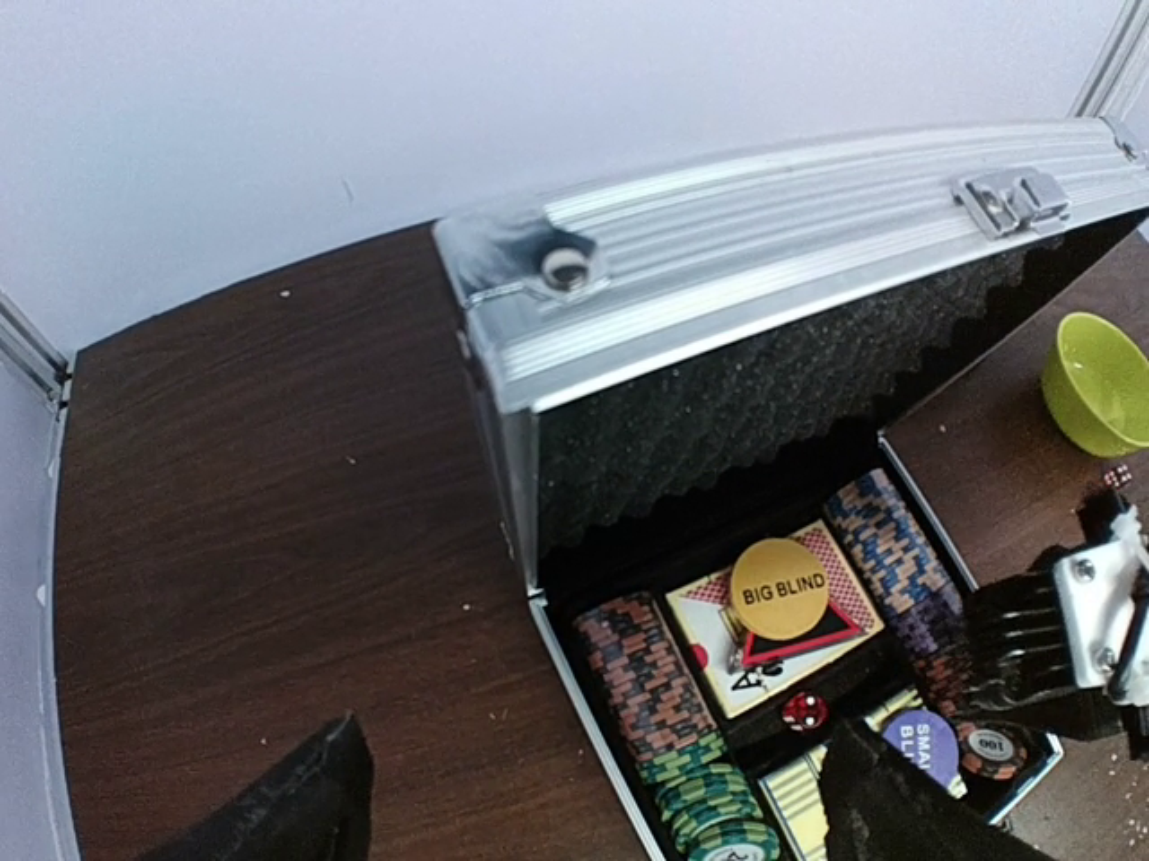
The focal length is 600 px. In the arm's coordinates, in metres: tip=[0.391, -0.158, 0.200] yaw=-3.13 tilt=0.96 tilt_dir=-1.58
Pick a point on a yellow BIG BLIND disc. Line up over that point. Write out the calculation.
Yellow BIG BLIND disc: at (780, 591)
Going straight down, the gripper lands at: (587, 769)
Gap right in the picture ≈ 0.086 m
Gap up in the picture ≈ 0.075 m
Picture right, in the arm's axes = (cos(yaw), sin(yaw)) = (cos(-3.13), sin(-3.13)) = (-1.000, -0.012)
Picture up, in the arm's axes = (-sin(yaw), cos(yaw)) = (0.012, -1.000)
Move = gap right · picture right + gap up · picture up = 0.086 · (-1.000, -0.012) + 0.075 · (0.012, -1.000) = (-0.085, -0.076) m
Target = tip + move = (0.391, -0.158) + (-0.085, -0.076) = (0.306, -0.234) m
Length of the move = √((-0.085)² + (-0.076)²) = 0.114 m
Lined up to begin with (within 0.02 m)? 0.114 ≥ 0.02, so no
